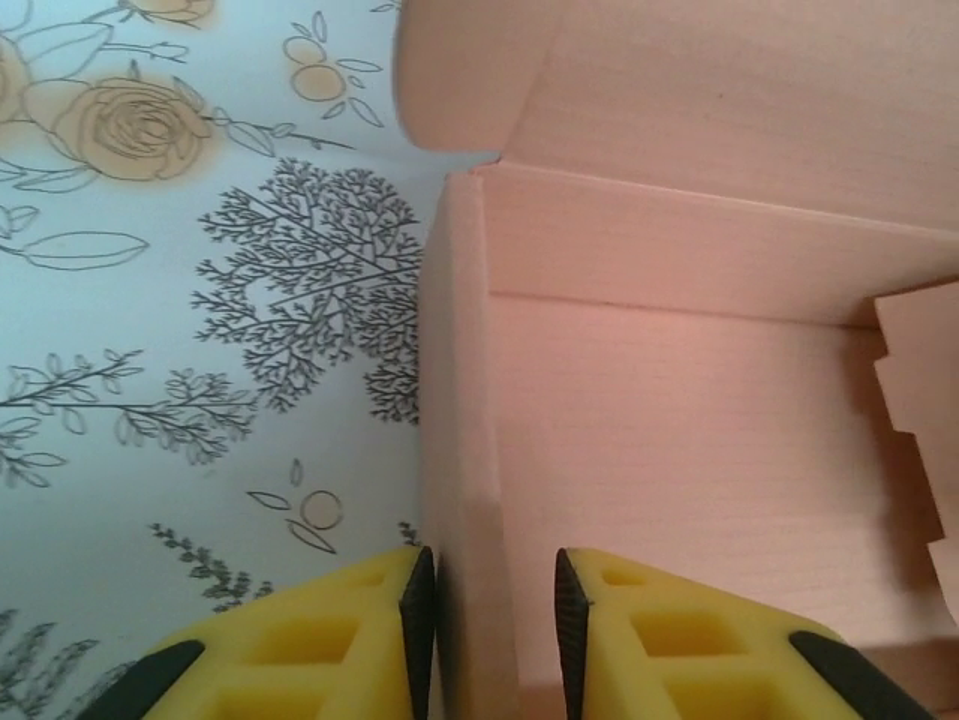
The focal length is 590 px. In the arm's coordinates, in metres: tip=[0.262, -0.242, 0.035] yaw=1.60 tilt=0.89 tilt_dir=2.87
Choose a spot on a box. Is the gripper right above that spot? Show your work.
Box: pixel (651, 338)
Where the gripper would land: (457, 578)
Error right in the image ≈ 0.049 m
Error up in the image ≈ 0.056 m
Image right, in the arm's axes = (cos(yaw), sin(yaw)) = (cos(1.60), sin(1.60)) = (-0.029, 1.000)
Image up, in the arm's axes = (-sin(yaw), cos(yaw)) = (-1.000, -0.029)
Move = error right × image right + error up × image up = 0.049 × (-0.029, 1.000) + 0.056 × (-1.000, -0.029) = (-0.057, 0.047) m
New position = tip + move = (0.262, -0.242) + (-0.057, 0.047) = (0.205, -0.195) m
Length of the move = √((-0.057)² + 0.047²) = 0.074 m
Lined up (within 0.02 m)? 0.074 ≥ 0.02, so no
